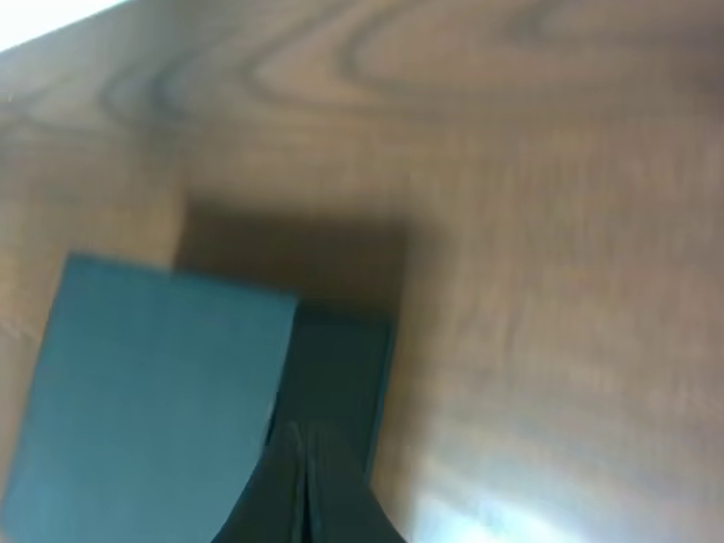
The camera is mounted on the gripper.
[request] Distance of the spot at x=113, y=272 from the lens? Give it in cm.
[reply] Maybe 29.8 cm.
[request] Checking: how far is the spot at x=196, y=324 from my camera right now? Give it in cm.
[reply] 24.8 cm or so.
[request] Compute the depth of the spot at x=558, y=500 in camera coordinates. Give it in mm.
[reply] I'd estimate 237 mm.
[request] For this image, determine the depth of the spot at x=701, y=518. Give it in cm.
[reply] Approximately 21.1 cm.
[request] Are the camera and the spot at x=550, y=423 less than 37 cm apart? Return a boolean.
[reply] True
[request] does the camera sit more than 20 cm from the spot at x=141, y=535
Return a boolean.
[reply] True
